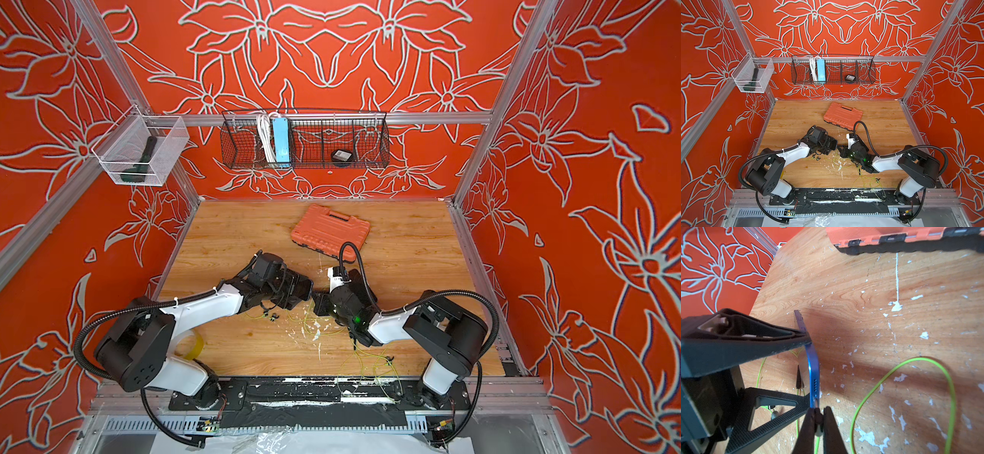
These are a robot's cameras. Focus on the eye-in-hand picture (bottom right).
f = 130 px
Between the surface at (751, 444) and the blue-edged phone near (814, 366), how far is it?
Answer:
8.6 centimeters.
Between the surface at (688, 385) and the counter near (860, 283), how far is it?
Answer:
21.9 centimeters.
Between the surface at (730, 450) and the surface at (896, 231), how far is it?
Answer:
25.6 centimeters.
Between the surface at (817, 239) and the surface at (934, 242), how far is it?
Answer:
32.6 centimeters.
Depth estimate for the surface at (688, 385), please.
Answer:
7.3 centimeters.
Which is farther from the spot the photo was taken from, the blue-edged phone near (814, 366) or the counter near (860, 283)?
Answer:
The counter.
